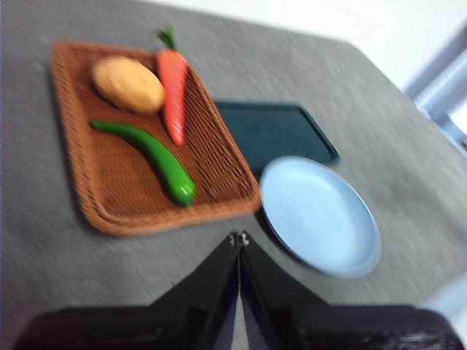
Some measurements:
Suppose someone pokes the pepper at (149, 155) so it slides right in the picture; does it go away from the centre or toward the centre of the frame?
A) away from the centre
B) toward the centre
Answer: B
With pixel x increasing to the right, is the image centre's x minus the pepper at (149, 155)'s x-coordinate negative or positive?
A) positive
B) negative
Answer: A
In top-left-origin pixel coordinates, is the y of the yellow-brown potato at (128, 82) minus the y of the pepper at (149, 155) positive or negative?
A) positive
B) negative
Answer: B
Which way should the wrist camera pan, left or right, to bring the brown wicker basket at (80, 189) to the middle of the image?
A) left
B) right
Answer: A
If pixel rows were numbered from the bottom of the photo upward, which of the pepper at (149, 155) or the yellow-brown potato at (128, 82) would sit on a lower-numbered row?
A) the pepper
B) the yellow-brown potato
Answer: A
